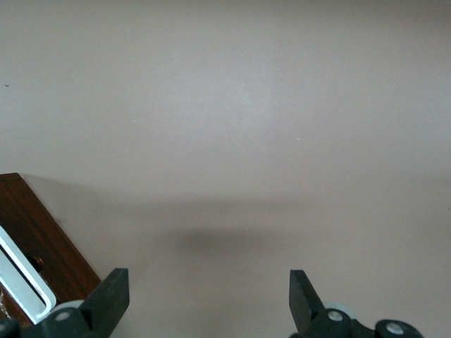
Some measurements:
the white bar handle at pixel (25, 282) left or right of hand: Left
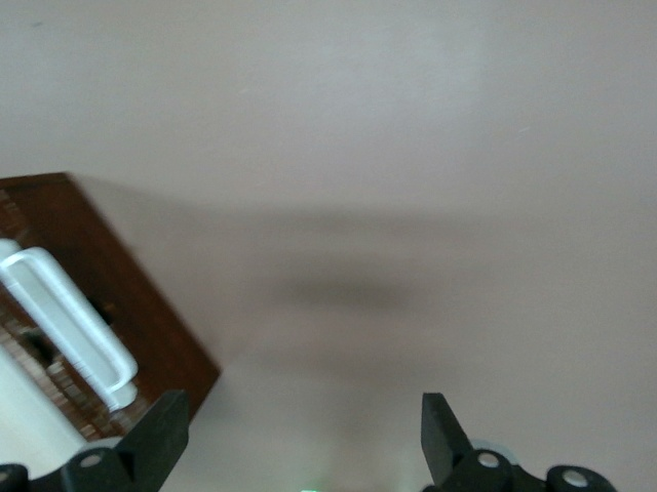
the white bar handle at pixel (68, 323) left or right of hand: Left
